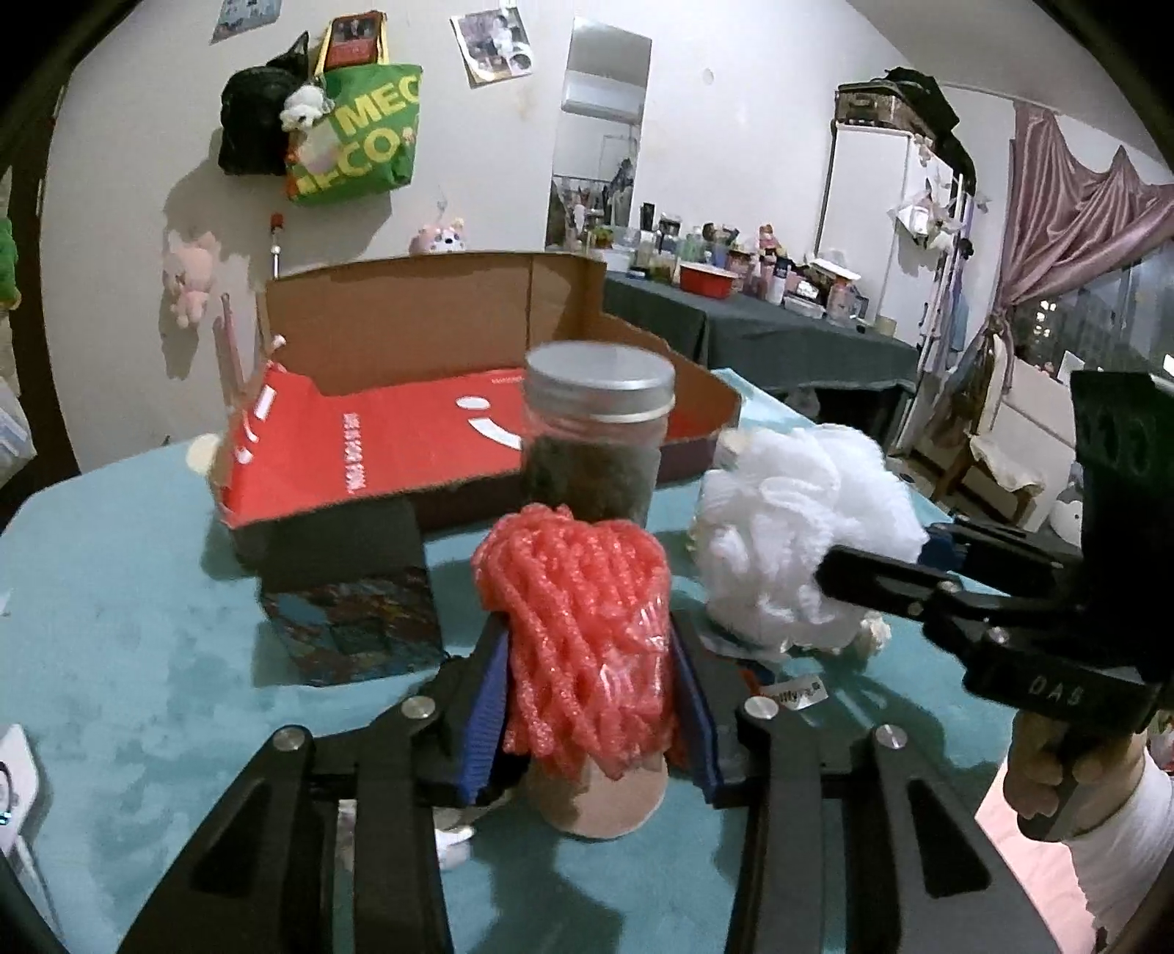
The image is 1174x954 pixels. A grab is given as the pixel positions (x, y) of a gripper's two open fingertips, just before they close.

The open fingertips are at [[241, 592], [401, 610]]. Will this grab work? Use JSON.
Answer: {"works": false, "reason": "finger_hits_object"}

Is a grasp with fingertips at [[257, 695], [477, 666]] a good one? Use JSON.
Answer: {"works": false, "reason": "misses"}

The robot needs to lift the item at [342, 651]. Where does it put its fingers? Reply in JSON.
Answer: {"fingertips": [[260, 636], [459, 602]]}

